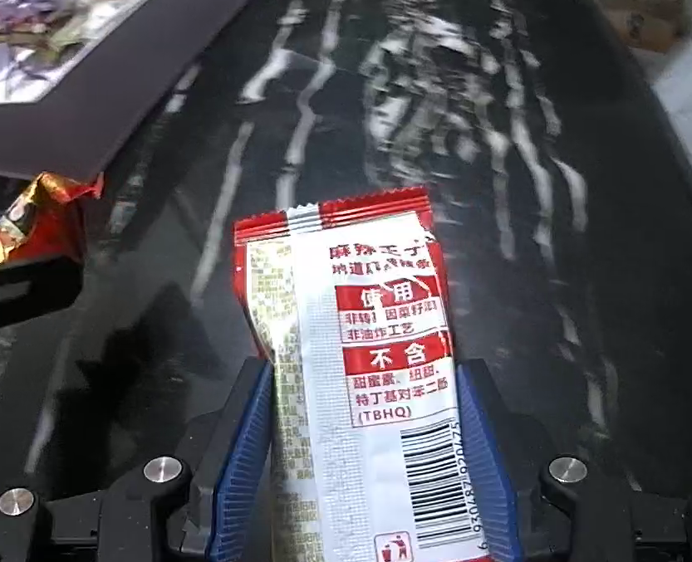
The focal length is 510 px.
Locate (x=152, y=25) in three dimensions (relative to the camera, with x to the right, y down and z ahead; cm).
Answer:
(-11.2, -14.2, 24.9)

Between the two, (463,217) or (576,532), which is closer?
(576,532)

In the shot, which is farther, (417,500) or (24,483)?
(24,483)

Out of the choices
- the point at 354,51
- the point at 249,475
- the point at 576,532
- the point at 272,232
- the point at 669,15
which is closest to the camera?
the point at 576,532

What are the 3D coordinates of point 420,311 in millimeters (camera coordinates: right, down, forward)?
(19, 8, 131)

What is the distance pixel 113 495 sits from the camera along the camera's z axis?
0.241 ft

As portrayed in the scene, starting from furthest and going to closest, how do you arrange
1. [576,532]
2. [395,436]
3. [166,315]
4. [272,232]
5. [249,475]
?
[166,315] > [272,232] > [395,436] > [249,475] > [576,532]

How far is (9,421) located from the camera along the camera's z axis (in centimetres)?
17.1

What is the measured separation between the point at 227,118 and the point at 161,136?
3.7 centimetres

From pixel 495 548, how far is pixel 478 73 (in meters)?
0.230

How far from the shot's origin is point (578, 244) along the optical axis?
179 mm

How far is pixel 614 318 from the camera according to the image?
16.0 centimetres

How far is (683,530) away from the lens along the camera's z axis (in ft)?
0.213

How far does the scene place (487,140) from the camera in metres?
0.215

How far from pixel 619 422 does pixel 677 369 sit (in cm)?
3.0

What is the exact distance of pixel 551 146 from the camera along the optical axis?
208mm

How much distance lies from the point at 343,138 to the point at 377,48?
7.8 centimetres

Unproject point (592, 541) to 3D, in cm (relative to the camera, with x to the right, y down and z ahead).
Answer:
(3.5, 3.9, 6.2)

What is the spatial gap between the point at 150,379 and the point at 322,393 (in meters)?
0.083

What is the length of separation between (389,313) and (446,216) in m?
0.077

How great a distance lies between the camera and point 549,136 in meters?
0.212

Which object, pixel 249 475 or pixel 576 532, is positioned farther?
pixel 249 475

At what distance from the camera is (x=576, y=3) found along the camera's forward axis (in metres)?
0.277
